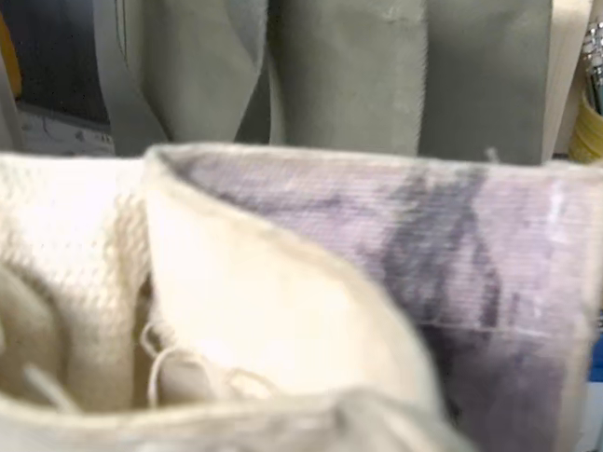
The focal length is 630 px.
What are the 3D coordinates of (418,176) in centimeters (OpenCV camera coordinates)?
(1.6, -0.6, 8.4)

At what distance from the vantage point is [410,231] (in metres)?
0.085

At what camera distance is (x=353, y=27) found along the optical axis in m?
0.243

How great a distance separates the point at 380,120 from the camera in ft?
0.805

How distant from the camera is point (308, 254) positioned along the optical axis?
78mm

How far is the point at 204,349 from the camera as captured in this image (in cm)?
9.3

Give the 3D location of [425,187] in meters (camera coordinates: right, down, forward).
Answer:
(0.016, -0.005, 0.084)

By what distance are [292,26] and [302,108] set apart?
0.031 metres

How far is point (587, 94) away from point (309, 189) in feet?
1.290

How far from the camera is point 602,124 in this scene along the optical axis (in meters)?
0.409

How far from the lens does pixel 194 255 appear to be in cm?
8.8

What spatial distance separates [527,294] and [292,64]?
19.4 cm

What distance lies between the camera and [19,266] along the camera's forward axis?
4.05 inches

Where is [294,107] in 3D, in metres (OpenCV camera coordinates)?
(-0.003, -0.046, 0.267)

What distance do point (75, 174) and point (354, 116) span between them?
168mm

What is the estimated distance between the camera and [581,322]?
0.268ft
